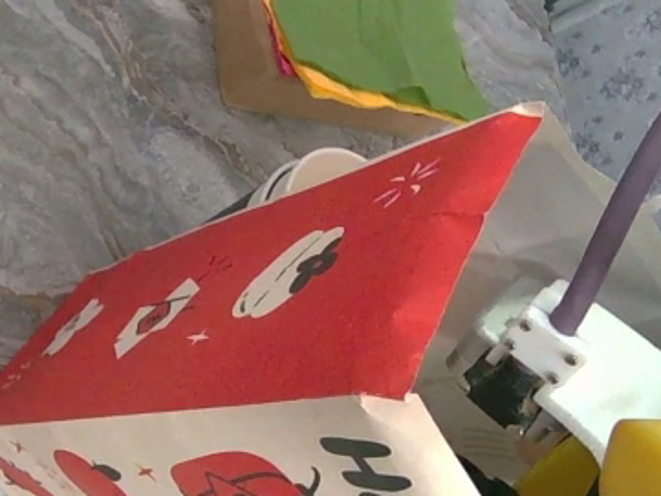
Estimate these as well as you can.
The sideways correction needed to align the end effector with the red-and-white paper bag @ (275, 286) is 11 mm right.
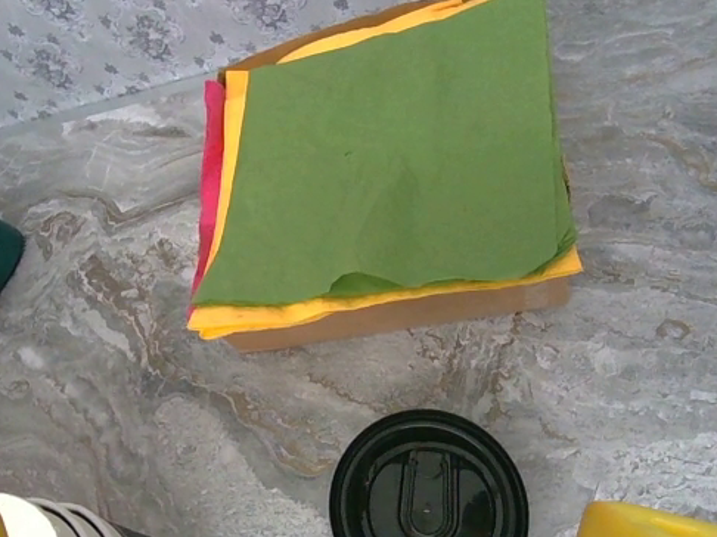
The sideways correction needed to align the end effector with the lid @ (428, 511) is 67 mm right.
